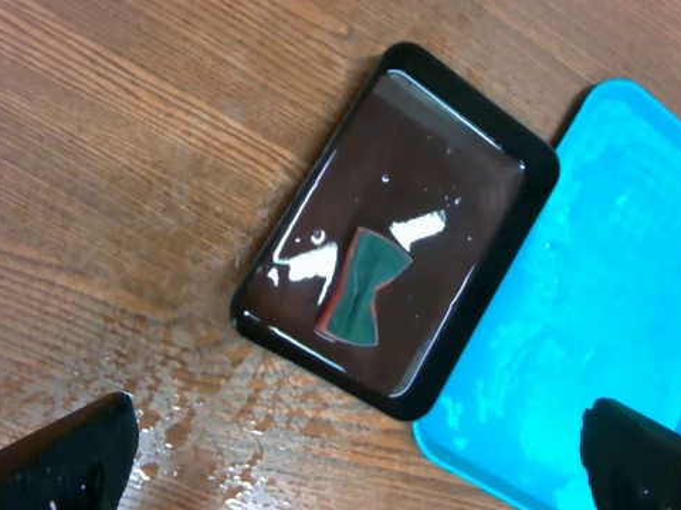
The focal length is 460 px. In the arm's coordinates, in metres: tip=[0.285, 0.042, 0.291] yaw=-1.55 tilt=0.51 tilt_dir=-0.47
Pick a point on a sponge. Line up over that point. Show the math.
Sponge: pixel (376, 261)
Spot straight below the gripper: (267, 292)
Gap right in the picture ≈ 0.094 m
Gap up in the picture ≈ 0.026 m
Picture right, in the arm's axes = (cos(yaw), sin(yaw)) = (cos(-1.55), sin(-1.55)) = (0.021, -1.000)
Picture up, in the arm's axes = (-sin(yaw), cos(yaw)) = (1.000, 0.021)
Move = gap right * picture right + gap up * picture up = 0.094 * (0.021, -1.000) + 0.026 * (1.000, 0.021) = (0.028, -0.093) m
New position = tip + move = (0.285, 0.042) + (0.028, -0.093) = (0.313, -0.051) m
Length of the move = sqrt(0.028^2 + (-0.093)^2) = 0.097 m
Lined up already (within 0.02 m)? 0.097 >= 0.02, so no
